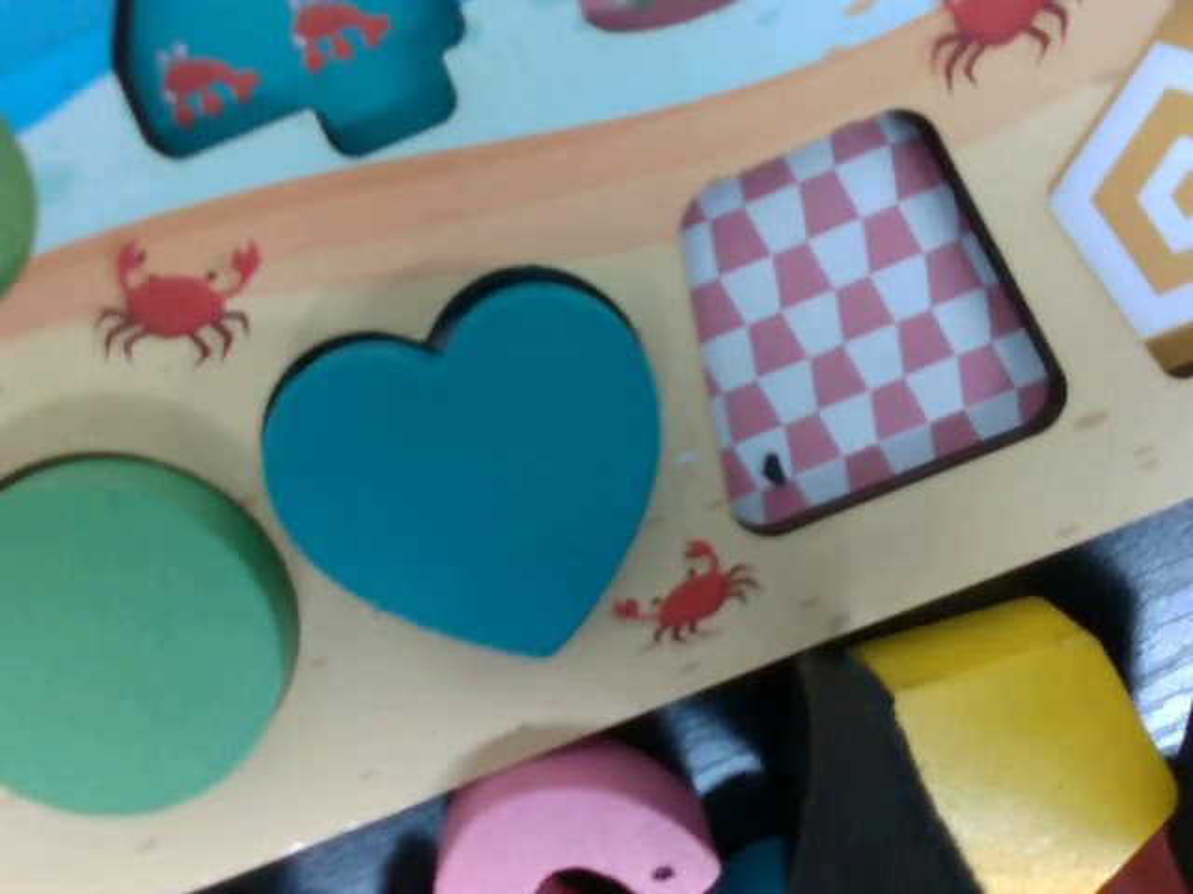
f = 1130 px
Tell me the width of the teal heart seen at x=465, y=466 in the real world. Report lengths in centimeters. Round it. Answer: ~3 cm
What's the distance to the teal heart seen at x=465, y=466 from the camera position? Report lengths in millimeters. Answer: ~103 mm
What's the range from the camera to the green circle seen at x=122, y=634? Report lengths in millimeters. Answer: ~106 mm
